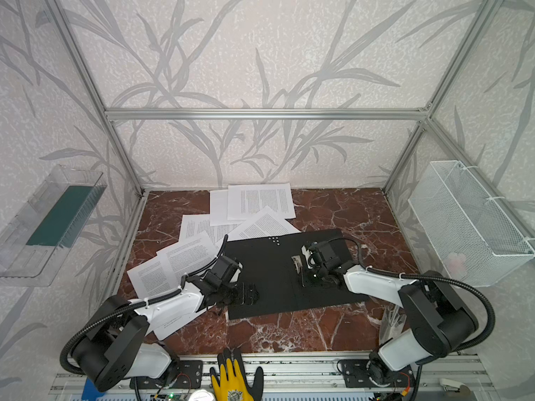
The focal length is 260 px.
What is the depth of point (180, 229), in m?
1.090
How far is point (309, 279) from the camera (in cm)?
83.7
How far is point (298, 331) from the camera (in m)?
0.837
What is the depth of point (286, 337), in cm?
82.6
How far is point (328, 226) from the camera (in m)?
1.107
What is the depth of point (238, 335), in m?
0.830
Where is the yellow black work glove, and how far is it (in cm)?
(230, 371), 73.9 cm
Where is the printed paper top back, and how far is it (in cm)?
(245, 201), 119.1 cm
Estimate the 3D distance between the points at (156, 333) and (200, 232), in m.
0.407
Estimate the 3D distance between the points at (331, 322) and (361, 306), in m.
0.124
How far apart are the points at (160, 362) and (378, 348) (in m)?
0.539
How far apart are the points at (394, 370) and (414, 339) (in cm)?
16.8
